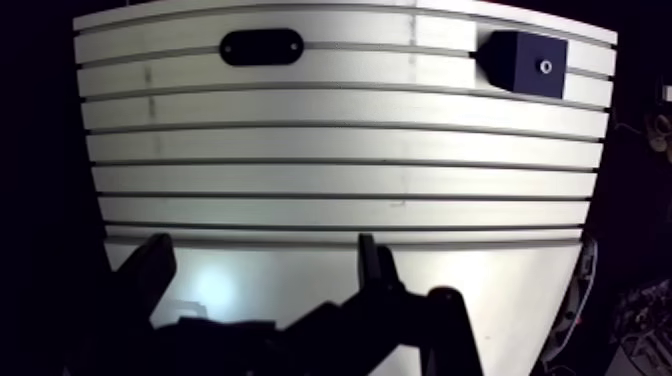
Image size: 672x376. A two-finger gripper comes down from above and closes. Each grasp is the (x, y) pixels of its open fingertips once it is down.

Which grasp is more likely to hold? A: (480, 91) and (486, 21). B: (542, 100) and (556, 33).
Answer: B

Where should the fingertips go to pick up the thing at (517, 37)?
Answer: [[530, 98], [536, 29]]

